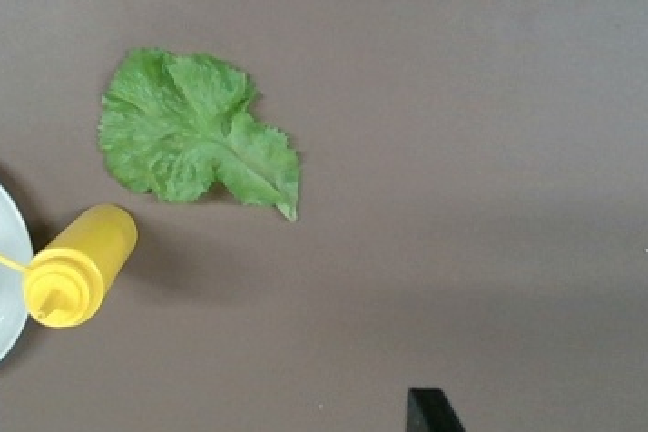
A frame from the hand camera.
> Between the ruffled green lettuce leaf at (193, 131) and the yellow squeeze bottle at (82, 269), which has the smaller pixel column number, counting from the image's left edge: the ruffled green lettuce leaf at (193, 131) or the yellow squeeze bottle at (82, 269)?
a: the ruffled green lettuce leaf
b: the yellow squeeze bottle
b
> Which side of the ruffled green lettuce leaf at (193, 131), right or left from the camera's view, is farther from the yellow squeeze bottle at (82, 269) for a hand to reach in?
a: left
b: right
b
